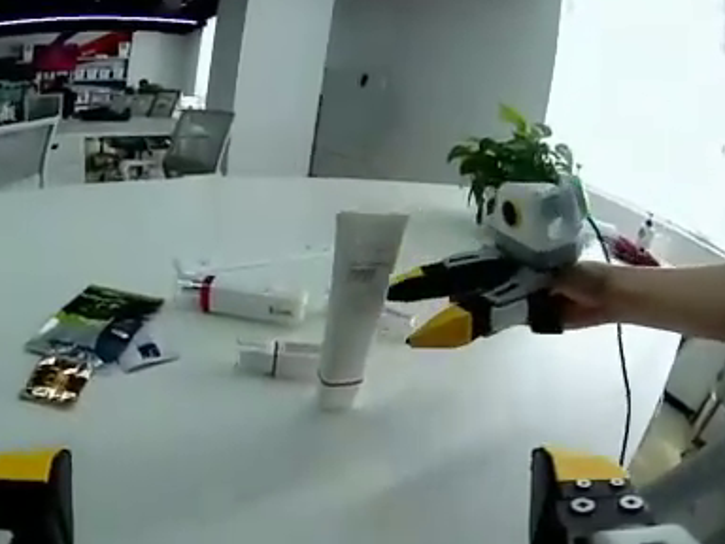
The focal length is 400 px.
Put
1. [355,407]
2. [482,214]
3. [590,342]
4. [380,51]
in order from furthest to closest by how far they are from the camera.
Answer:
[380,51]
[482,214]
[590,342]
[355,407]

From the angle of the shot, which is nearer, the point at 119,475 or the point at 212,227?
the point at 119,475

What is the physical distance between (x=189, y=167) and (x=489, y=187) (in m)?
1.695

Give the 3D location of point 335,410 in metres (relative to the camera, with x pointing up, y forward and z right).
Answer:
(-0.130, 0.357, -0.023)

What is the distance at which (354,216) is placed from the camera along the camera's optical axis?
0.288 meters

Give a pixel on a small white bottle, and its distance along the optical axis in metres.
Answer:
[280, 361], 0.381 metres

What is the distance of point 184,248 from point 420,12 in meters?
3.245

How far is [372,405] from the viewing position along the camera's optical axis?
1.229ft

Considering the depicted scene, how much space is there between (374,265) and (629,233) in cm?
235.9

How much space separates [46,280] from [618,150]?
8.902 feet

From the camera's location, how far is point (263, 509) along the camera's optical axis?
0.244m

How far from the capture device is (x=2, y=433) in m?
0.210

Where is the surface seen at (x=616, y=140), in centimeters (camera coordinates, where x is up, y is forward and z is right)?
(80.0, 202.4, 161.8)

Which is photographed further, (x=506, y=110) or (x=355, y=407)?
(x=506, y=110)

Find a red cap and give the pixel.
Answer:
(204, 295)

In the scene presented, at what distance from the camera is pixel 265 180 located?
115.9cm

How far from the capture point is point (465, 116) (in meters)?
2.765

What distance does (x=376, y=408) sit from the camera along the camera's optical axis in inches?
14.63

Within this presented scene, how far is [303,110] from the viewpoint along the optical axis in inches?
115.83
